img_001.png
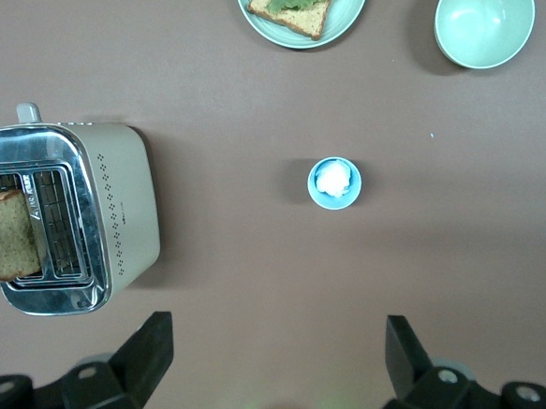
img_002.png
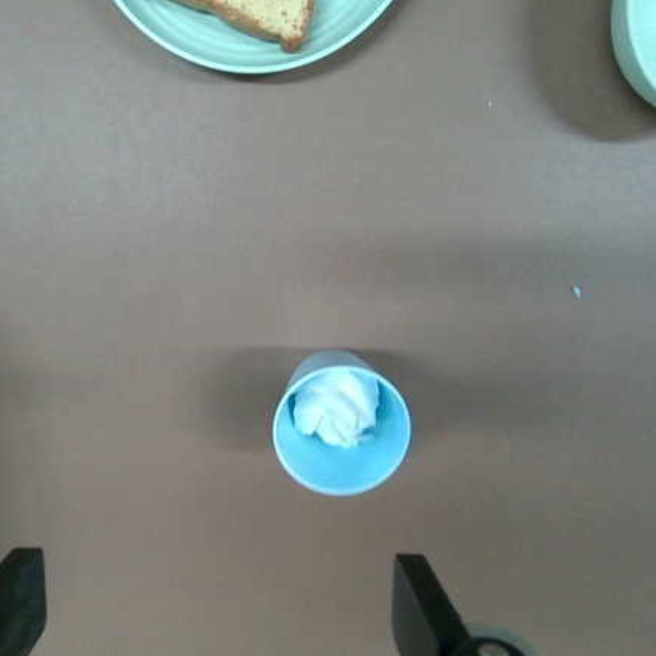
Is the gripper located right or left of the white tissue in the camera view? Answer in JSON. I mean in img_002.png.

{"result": "left"}

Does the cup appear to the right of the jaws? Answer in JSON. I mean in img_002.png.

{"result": true}

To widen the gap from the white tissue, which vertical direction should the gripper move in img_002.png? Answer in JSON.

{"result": "down"}

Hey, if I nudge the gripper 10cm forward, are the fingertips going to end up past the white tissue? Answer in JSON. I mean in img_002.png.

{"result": false}

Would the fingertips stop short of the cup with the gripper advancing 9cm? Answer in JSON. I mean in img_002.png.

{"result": true}

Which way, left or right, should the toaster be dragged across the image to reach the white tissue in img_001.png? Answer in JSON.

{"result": "right"}

